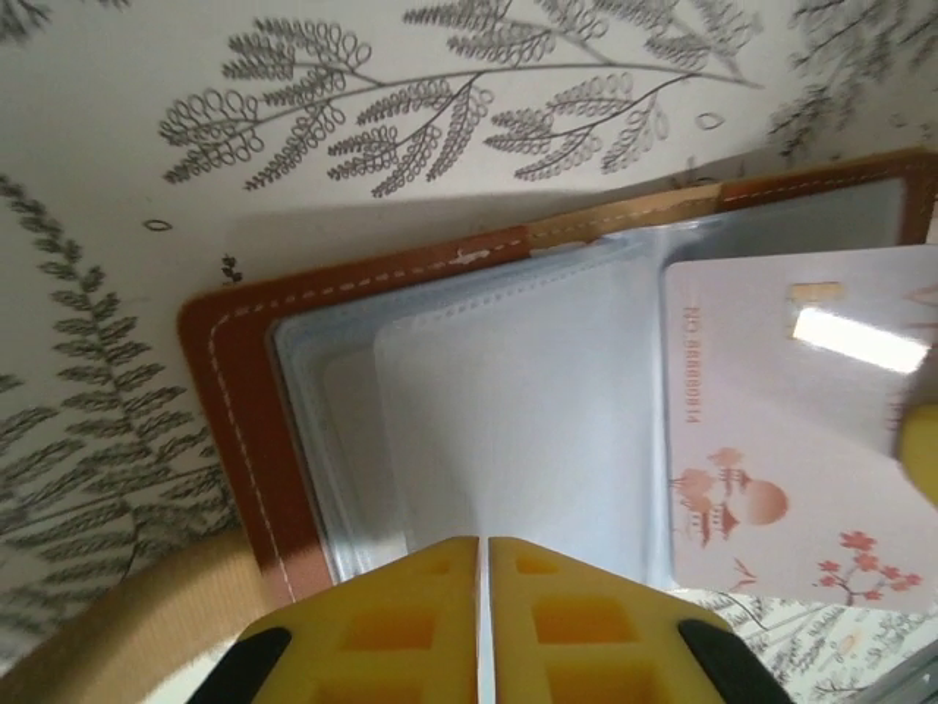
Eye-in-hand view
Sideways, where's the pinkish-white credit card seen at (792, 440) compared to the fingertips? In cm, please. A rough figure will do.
6cm to the right
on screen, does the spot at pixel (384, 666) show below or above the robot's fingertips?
below
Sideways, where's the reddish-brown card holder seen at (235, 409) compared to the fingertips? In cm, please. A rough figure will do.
4cm to the left
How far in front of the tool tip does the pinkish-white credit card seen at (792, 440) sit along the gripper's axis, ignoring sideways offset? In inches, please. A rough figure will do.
1in
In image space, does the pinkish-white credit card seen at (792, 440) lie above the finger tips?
yes
